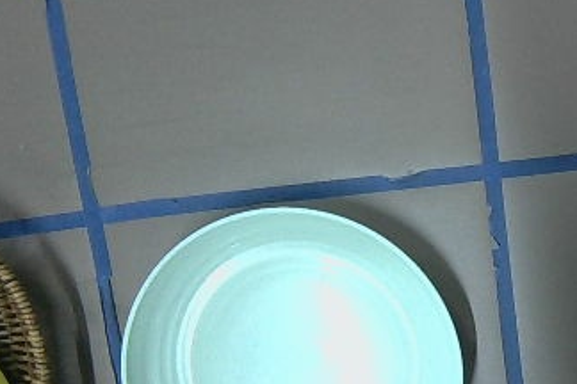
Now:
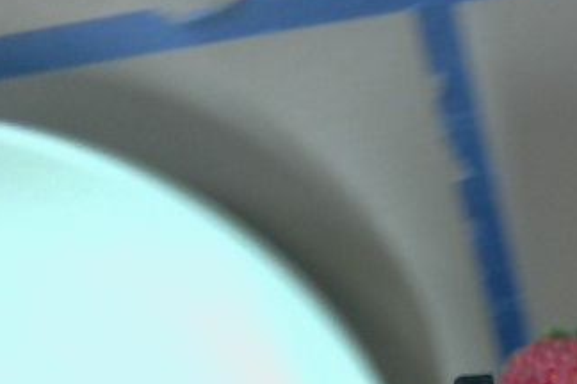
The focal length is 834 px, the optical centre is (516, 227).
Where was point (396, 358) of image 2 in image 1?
[460, 328]
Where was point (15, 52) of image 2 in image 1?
[320, 188]
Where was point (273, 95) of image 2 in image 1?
[424, 210]
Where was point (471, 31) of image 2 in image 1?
[505, 189]
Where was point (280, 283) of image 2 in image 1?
[423, 284]
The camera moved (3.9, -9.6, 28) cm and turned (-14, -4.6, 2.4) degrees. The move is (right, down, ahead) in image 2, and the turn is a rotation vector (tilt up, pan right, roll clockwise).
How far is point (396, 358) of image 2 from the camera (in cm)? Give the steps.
Match in image 1: (460, 328)
Lens distortion: small
Without the rotation = (460, 328) rotated by (14, 4.6, -2.4) degrees = (527, 124)
Shift in y = 124 - 358 = -234 px
Pixels from centre = 124 - 227 = -103 px
Depth = (focal length * move down - pixels from centre * move ahead) / shift = (834 * (-9.6) - (-103) * 28) / (-234) = (-8006.4 - (-2884)) / (-234) = -5122.4 / (-234) = 21.9 cm
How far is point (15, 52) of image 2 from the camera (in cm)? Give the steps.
Match in image 1: (320, 188)
Lens distortion: small
Without the rotation = (320, 188) rotated by (14, 4.6, -2.4) degrees = (377, -13)
Shift in x = 377 - 15 = 362 px
Pixels from centre = 377 - 516 = -139 px
Depth = (focal length * move right - pixels from centre * move ahead) / shift = (834 * 3.9 - (-139) * 28) / 362 = (3252.6 - (-3892)) / 362 = 7144.6 / 362 = 19.7 cm
